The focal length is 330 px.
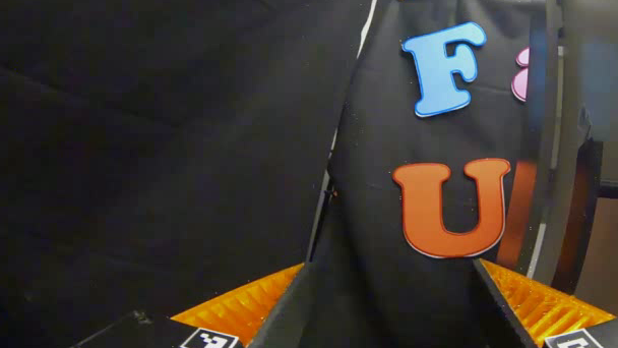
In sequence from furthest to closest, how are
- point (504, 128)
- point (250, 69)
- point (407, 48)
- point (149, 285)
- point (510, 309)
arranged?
point (407, 48), point (504, 128), point (250, 69), point (149, 285), point (510, 309)

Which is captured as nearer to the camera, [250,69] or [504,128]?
[250,69]

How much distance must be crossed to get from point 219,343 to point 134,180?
1.693 ft

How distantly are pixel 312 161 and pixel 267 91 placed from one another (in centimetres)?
24.5

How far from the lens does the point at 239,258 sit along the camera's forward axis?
0.704 meters

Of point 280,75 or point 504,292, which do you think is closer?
point 504,292

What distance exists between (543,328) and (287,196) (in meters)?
0.724

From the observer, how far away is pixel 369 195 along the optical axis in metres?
0.838

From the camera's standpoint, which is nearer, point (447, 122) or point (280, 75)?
point (280, 75)

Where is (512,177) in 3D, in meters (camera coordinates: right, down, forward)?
(0.495, 0.027, 0.689)

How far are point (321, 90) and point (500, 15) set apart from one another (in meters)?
0.640

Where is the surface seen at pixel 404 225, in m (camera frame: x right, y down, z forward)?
(0.233, 0.153, 0.791)

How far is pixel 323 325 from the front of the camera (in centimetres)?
82.2

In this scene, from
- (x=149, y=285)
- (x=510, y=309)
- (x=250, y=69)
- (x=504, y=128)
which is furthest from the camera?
(x=504, y=128)

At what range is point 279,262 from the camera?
2.597ft

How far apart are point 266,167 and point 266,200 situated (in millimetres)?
87

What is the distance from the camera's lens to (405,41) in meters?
0.895

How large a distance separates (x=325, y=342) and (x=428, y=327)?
28.6 centimetres

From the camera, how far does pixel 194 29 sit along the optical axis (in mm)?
531

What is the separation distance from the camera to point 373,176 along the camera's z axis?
0.842m

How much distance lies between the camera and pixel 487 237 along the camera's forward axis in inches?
27.14

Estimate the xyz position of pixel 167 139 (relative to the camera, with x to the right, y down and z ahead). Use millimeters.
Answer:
(-261, -57, 552)

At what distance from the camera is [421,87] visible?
0.843m
